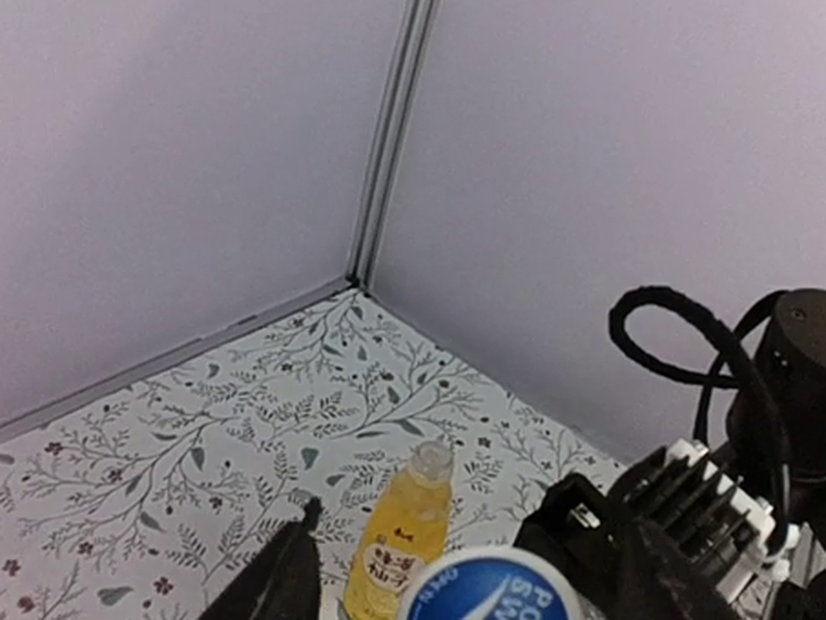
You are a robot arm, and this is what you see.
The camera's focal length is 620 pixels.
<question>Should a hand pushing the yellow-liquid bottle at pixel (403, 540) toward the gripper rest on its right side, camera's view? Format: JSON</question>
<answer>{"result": "no"}</answer>
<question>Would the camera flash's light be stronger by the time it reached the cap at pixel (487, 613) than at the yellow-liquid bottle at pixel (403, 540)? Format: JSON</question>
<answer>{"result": "yes"}</answer>
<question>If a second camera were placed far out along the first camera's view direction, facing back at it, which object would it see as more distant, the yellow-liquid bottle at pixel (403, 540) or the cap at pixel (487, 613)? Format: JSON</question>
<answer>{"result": "the cap"}</answer>
